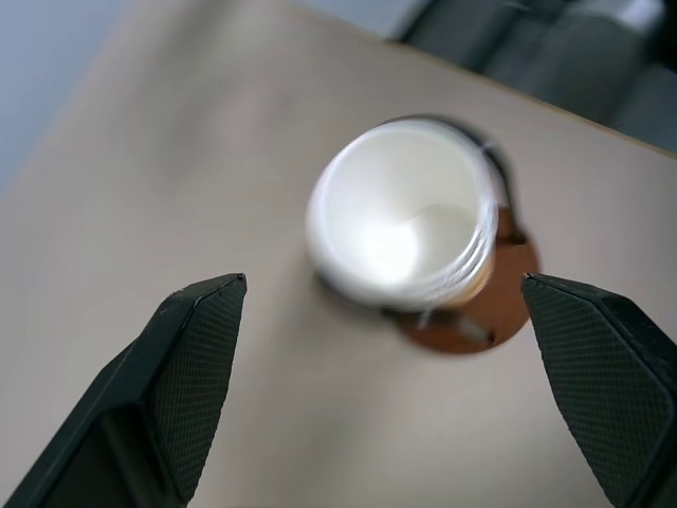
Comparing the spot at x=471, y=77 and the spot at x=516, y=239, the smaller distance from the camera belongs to the spot at x=516, y=239.
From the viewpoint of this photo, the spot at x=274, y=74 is 40.2 cm away.
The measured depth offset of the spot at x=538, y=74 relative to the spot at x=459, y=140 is 15.8 cm.
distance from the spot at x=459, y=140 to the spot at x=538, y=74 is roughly 21.9 cm
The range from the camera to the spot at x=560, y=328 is 8.6 cm.
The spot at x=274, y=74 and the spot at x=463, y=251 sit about 29.5 cm from each other.
